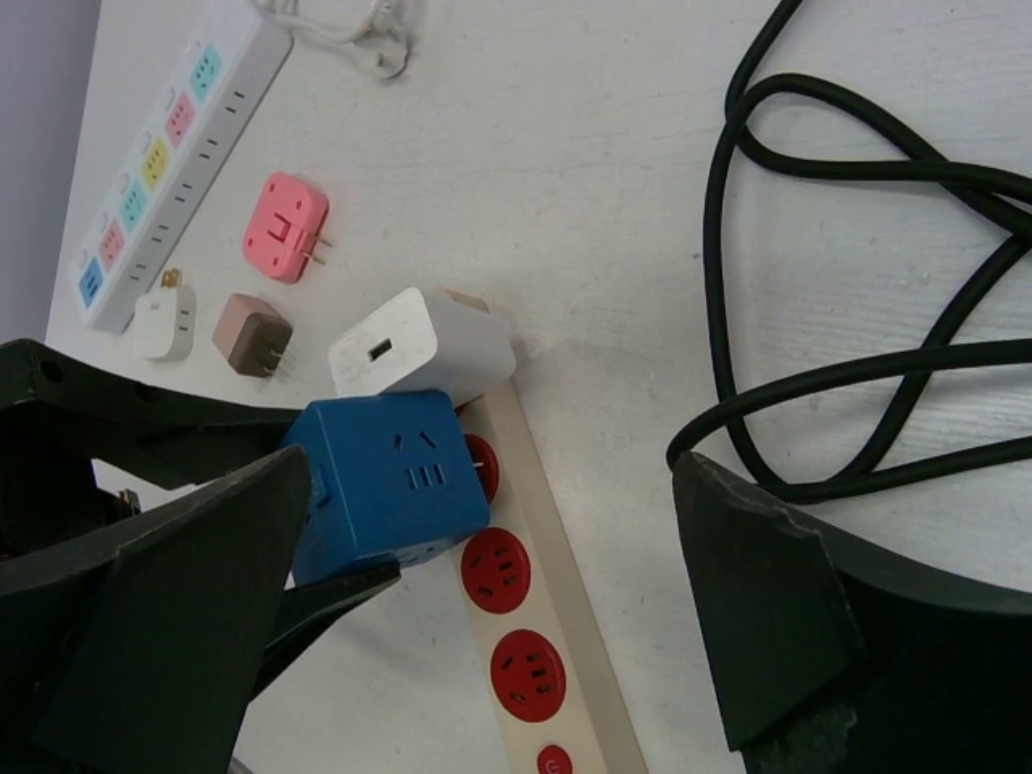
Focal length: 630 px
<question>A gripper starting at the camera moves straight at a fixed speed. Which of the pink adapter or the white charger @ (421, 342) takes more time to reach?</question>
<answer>the pink adapter</answer>
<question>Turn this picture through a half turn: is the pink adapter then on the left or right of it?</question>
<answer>right</answer>
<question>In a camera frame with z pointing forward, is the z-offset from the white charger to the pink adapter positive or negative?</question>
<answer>positive</answer>
